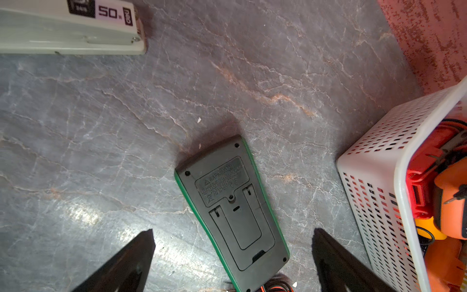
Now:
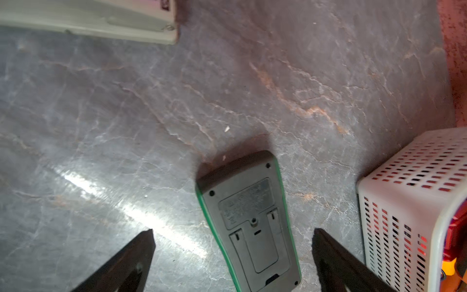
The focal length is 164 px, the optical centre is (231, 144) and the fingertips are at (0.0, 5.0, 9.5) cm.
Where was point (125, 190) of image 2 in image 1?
[112, 181]
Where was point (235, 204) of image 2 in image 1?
[211, 182]
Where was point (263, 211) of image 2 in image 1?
[238, 188]
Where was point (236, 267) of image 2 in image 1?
[220, 244]
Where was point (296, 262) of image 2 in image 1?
[281, 237]
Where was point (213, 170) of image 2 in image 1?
[190, 157]
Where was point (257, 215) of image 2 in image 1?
[233, 191]
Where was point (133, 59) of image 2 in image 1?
[110, 69]
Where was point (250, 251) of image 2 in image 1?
[231, 227]
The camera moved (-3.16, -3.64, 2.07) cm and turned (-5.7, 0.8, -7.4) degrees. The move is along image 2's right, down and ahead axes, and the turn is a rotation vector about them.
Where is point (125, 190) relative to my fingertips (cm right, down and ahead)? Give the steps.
Match in image 1: (112, 181)
Lens distortion: small
With the camera's turn undone = (112, 181) rotated by (5.7, -0.8, 7.4) degrees = (107, 149)
Parallax in y = 149 - 190 = -41 px
Pixels from centre = 149 - 144 = 5 px
Depth = (focal length * move down - pixels from centre * move ahead) / parallax = (164 * (-3.64) - 5 * 2.07) / (-41) = (-596.96 - 10.35) / (-41) = -607.31 / (-41) = 14.8 cm
Right of the camera ≈ -9.6 cm
Down from the camera ≈ 3.9 cm
Offset = (right, down, depth) - fingertips = (-9.6, 3.9, 14.8) - (0.0, 5.0, 9.5) = (-9.6, -1.1, 5.3) cm
Between the fingers? no
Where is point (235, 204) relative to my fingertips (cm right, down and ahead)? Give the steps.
Match in image 1: (211, 182)
Lens distortion: small
With the camera's turn undone = (211, 182) rotated by (5.7, -0.8, 7.4) degrees = (205, 162)
Parallax in y = 162 - 204 = -42 px
Pixels from centre = 162 - 144 = 18 px
Depth = (focal length * move down - pixels from centre * move ahead) / parallax = (164 * (-3.64) - 18 * 2.07) / (-42) = (-596.96 - 37.26) / (-42) = -634.22 / (-42) = 15.1 cm
Right of the camera ≈ 0.3 cm
Down from the camera ≈ 5.1 cm
Offset = (right, down, depth) - fingertips = (0.3, 5.1, 15.1) - (0.0, 5.0, 9.5) = (0.3, 0.1, 5.6) cm
Between the fingers? no
